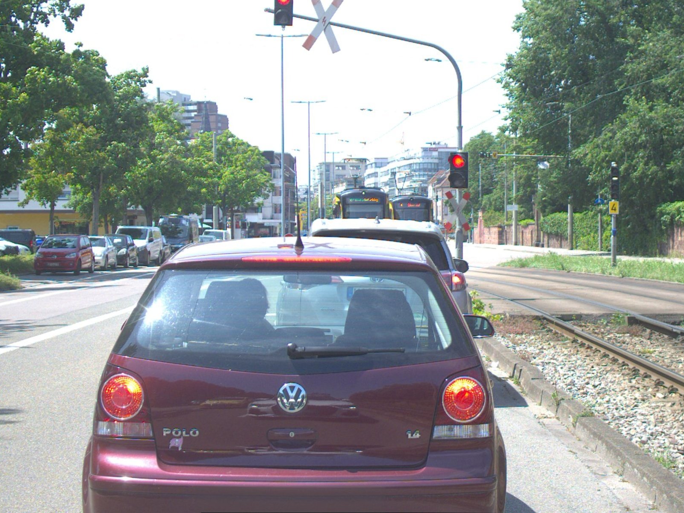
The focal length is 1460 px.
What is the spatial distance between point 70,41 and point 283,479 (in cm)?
4570

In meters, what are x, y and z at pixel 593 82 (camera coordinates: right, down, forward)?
(12.97, -8.91, 75.42)

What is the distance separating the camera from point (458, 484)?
17.0ft

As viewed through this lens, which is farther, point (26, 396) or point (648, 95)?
point (648, 95)

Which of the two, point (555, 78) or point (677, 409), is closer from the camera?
point (677, 409)

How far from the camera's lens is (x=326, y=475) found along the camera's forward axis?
5.20 meters

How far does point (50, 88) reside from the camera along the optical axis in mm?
49136

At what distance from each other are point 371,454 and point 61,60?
47846mm

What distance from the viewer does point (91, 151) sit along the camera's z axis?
208 feet

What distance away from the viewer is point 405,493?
5213 mm

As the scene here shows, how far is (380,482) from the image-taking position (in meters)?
5.16

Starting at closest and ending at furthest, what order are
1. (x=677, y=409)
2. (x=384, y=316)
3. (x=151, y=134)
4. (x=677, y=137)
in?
(x=384, y=316)
(x=677, y=409)
(x=677, y=137)
(x=151, y=134)

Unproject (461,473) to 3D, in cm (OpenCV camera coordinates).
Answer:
(43, 77, 525)

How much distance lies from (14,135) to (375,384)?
1910 inches

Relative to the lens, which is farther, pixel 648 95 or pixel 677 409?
pixel 648 95

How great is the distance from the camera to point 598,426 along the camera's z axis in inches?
429

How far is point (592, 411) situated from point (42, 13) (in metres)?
41.9

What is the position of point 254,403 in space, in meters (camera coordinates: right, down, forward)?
(-0.31, 0.52, 5.23)

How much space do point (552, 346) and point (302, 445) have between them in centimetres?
1519

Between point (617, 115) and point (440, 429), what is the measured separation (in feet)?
227

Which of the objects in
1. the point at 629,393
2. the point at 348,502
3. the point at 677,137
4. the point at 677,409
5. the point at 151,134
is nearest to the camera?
the point at 348,502

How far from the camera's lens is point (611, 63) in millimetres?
71344

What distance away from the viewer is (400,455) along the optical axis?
206 inches
